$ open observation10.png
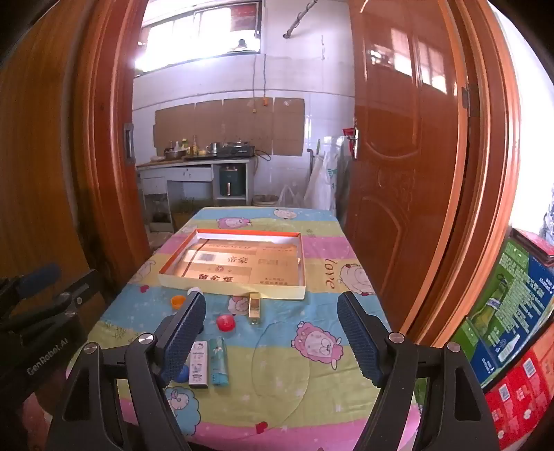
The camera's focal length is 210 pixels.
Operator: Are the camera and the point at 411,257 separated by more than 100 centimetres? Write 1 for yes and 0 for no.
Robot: 0
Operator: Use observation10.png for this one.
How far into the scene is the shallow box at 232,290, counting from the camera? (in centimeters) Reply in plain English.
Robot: Roughly 38.7 centimetres.
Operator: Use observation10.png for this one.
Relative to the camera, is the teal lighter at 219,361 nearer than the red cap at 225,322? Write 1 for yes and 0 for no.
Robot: 1
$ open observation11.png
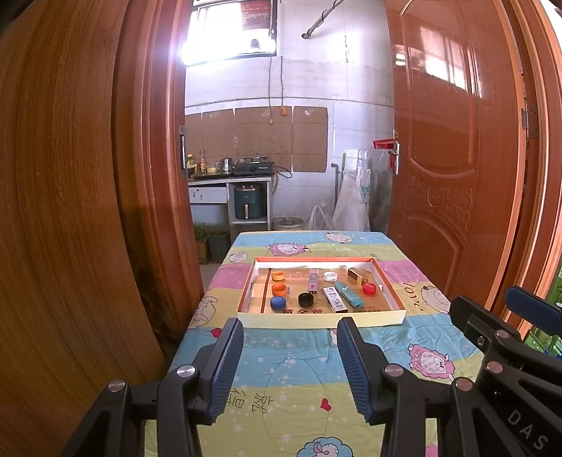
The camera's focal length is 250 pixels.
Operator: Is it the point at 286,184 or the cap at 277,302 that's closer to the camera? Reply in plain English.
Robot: It looks like the cap at 277,302 is nearer.
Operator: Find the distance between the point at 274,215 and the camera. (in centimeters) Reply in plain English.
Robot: Approximately 240.5 centimetres.
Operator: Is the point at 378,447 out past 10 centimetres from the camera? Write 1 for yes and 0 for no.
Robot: 1
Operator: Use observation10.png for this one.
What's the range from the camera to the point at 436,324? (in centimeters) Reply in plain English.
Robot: Looks like 48.2 centimetres.
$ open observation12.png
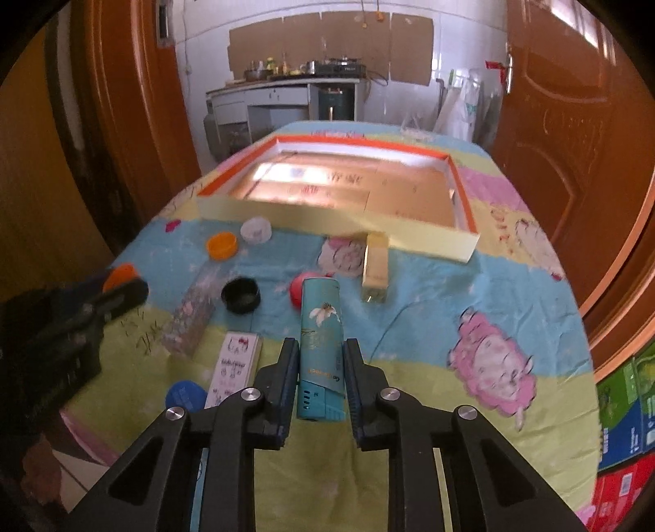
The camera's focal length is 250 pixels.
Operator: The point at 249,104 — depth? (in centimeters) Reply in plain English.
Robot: Looks like 149.8 centimetres.
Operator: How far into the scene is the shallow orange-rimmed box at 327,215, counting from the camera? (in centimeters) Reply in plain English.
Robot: I'd estimate 22.2 centimetres.
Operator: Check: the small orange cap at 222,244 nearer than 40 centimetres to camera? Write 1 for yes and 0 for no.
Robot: 1
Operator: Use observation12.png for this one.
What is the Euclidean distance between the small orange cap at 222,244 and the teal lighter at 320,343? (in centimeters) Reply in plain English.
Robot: It's about 15.9 centimetres.
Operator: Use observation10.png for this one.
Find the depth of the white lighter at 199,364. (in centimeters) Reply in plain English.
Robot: The camera is 24.5 centimetres from the white lighter at 199,364.
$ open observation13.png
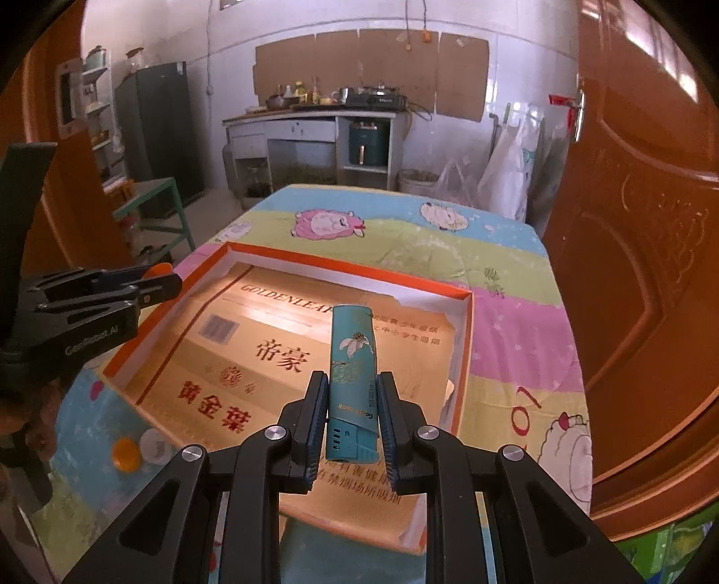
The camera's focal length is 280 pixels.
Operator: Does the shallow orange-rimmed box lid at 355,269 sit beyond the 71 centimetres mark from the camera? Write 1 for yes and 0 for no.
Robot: 0
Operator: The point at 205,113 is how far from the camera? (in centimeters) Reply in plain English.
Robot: Roughly 190.2 centimetres from the viewpoint.
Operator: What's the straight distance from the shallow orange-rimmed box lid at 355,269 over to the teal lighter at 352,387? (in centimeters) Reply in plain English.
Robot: About 18.5 centimetres apart.
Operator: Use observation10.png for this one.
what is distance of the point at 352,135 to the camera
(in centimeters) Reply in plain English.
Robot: Close to 106.9 centimetres.
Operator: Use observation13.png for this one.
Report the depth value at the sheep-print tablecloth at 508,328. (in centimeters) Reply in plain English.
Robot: It's about 26.5 centimetres away.
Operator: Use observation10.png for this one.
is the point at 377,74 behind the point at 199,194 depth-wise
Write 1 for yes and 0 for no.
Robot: 0
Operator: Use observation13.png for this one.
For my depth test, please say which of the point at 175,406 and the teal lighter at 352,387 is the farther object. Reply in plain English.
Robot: the point at 175,406
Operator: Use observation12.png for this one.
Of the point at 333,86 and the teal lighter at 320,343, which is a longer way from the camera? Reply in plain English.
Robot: The point at 333,86 is further away.
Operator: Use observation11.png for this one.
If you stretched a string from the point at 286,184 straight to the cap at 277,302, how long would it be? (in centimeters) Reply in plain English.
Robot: Estimated: 197.8 centimetres.
